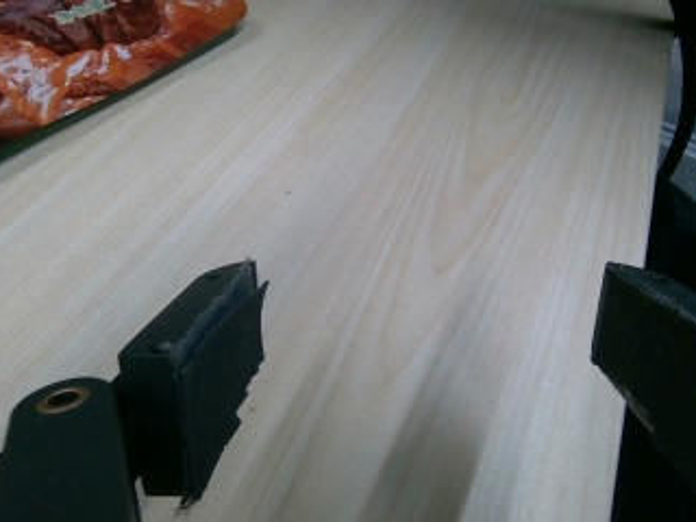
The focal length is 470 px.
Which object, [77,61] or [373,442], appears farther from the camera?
[77,61]

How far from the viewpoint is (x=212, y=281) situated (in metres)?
0.085

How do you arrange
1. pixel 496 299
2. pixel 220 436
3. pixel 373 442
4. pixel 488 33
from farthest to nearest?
pixel 488 33
pixel 496 299
pixel 373 442
pixel 220 436

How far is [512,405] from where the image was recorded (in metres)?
0.130

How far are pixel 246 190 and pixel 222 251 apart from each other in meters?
0.024

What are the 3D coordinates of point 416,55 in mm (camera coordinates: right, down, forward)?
(30, -91, 206)

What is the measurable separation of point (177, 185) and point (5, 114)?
0.182 ft

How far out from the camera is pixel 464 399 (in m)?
0.129

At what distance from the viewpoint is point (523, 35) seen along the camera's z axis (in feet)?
0.736

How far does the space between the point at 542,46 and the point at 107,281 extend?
214 mm

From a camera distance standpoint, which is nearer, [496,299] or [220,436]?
[220,436]

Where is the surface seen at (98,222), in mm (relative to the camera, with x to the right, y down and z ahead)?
(-74, -11, 146)

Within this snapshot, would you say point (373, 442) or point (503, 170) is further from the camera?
point (503, 170)

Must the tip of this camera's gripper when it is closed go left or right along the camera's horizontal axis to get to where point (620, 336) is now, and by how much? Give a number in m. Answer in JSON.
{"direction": "right", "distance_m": 0.030}

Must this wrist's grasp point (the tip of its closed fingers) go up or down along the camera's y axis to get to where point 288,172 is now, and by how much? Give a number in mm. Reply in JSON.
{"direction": "up", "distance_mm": 37}

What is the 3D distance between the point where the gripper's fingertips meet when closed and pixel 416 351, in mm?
31

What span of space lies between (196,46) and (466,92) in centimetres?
10.9

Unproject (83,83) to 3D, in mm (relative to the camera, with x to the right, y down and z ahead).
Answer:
(-89, -60, 165)

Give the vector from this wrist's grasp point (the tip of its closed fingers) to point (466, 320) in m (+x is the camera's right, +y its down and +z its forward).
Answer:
(0.017, 0.012, 0.031)

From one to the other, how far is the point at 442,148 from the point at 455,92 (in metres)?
0.035

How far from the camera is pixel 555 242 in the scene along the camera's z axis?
0.162m

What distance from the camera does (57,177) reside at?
153 millimetres

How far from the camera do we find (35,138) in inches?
6.30

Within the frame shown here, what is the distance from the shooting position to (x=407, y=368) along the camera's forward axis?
13.2 centimetres

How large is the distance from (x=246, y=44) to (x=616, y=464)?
0.199m

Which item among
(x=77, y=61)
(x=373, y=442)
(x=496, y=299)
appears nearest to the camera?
(x=373, y=442)

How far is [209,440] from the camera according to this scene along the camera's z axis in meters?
0.074
